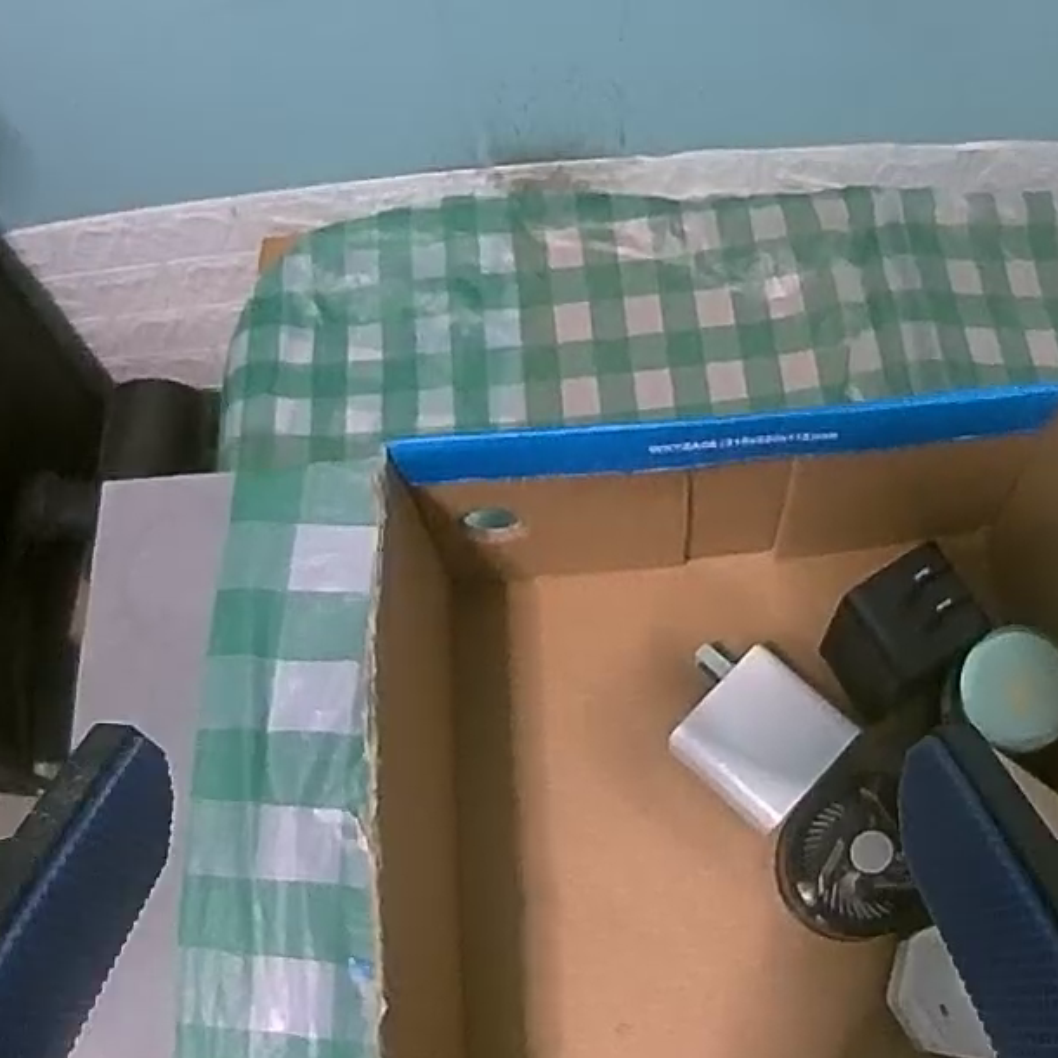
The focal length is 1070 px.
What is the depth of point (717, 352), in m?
0.862
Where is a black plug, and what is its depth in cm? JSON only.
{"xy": [911, 621], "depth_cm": 32.7}
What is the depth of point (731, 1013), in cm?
32.9
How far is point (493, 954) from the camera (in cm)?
34.8
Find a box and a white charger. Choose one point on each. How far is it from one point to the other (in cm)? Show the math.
Box: pixel (625, 1012), depth: about 33.4 cm
White charger: pixel (764, 734), depth: about 35.2 cm
Gap across the image: about 10.9 cm
Depth gap = 35.2 - 33.4 = 1.8 cm
Straight-line distance = sqrt(gap across the image^2 + depth gap^2) = sqrt(10.9^2 + 1.8^2) = 11.0 cm
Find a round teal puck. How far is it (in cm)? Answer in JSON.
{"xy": [1015, 685], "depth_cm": 31.3}
